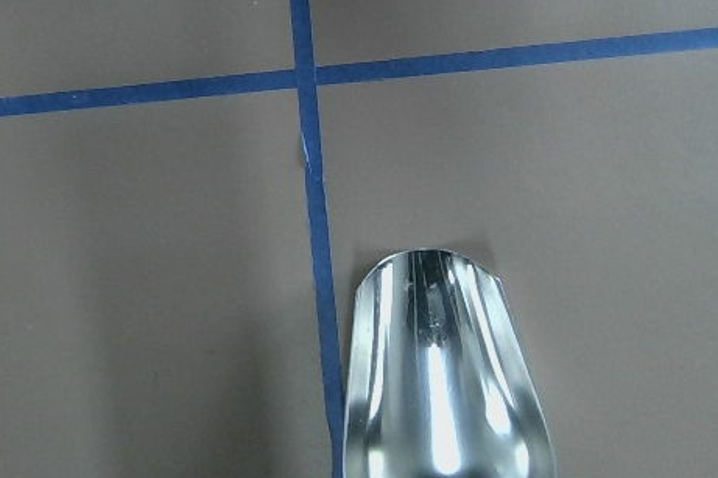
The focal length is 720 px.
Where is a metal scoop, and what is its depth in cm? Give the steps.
Pixel: (441, 402)
Endpoints: (346, 379), (531, 379)
Size in the image = 531 - 346 = 185 px
Actual size ≈ 9.0 cm
Distance from the camera = focal length * actual size / size in the image = 720 * 9.0 / 185 = 35.0 cm
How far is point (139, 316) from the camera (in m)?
0.379
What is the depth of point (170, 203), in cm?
37.8
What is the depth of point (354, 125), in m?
0.373
